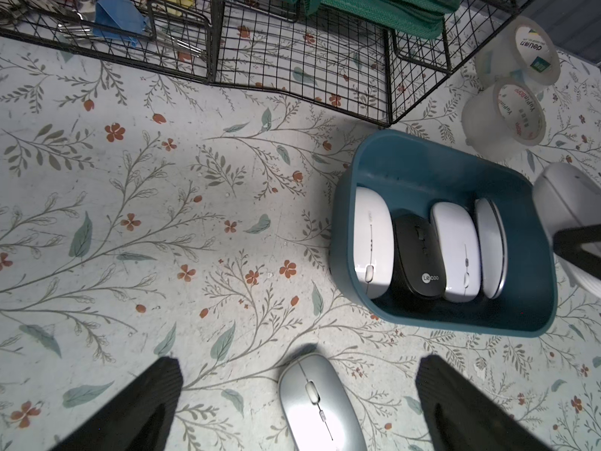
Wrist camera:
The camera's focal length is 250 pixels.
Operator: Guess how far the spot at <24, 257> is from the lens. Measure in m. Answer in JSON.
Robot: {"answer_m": 0.188}
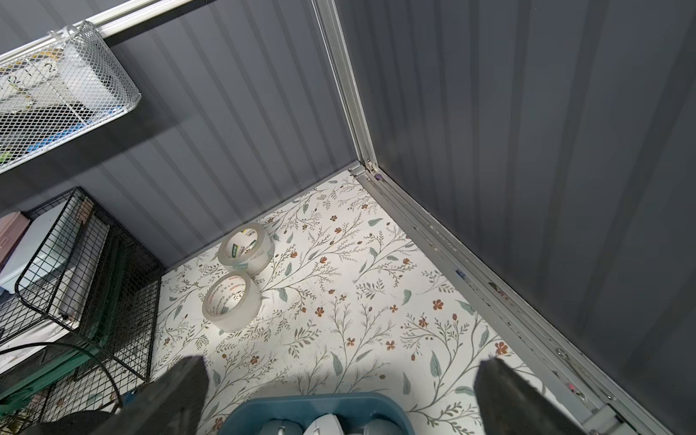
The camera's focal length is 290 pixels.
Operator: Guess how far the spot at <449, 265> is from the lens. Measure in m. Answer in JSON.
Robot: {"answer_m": 0.513}
